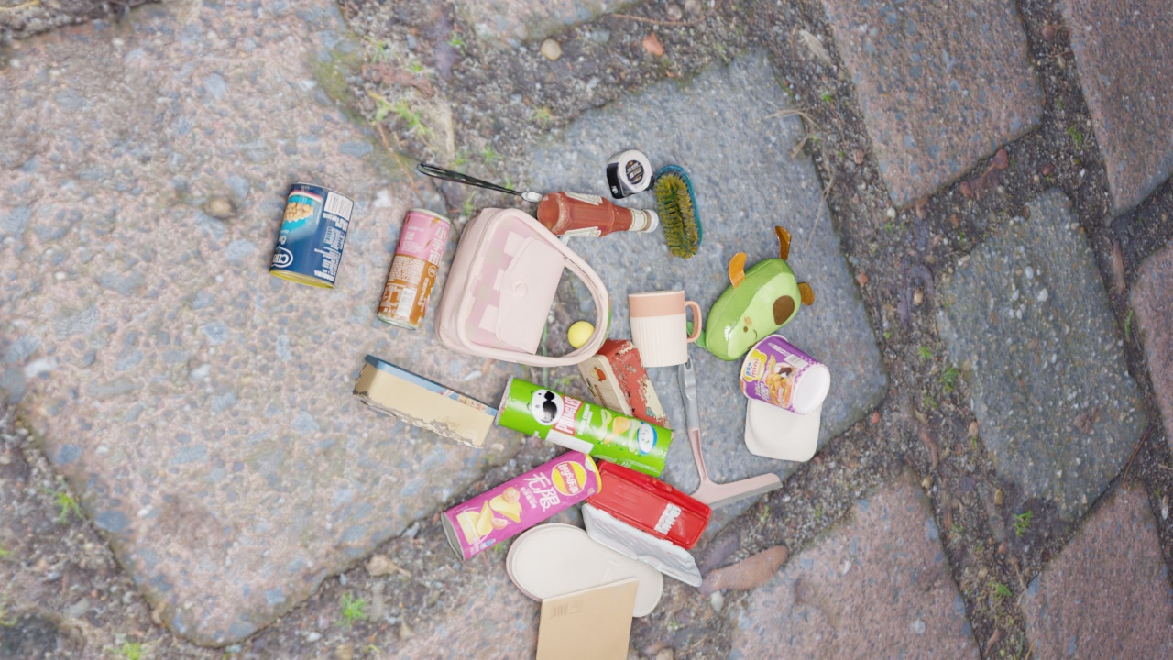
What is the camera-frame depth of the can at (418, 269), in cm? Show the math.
Edges: (433, 211), (398, 325)
Physical size across the line of sight ≈ 15.1 cm
Size in the image = √((433 − 398)² + (325 − 211)²) = 119 px
Focal length ≈ 840 px
Distance from the camera = focal length × physical size ÷ size in the image = 840 × 15.1 ÷ 119 = 106.6 cm
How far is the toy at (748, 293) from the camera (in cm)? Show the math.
Edges: (696, 343), (793, 272)
Physical size across the line of sight ≈ 19.0 cm
Size in the image = √((793 − 696)² + (343 − 272)²) = 120 px
Distance from the camera = focal length × physical size ÷ size in the image = 840 × 19.0 ÷ 120 = 133.0 cm
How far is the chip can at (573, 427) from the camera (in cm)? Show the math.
Edges: (501, 398), (667, 454)
Physical size across the line of sight ≈ 23.5 cm
Size in the image = √((667 − 501)² + (454 − 398)²) = 175 px
Distance from the camera = focal length × physical size ÷ size in the image = 840 × 23.5 ÷ 175 = 112.8 cm
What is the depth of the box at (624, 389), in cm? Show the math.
Edges: (626, 339), (666, 428)
Physical size across the line of sight ≈ 14.1 cm
Size in the image = √((666 − 626)² + (428 − 339)²) = 98 px
Distance from the camera = focal length × physical size ÷ size in the image = 840 × 14.1 ÷ 98 = 120.9 cm
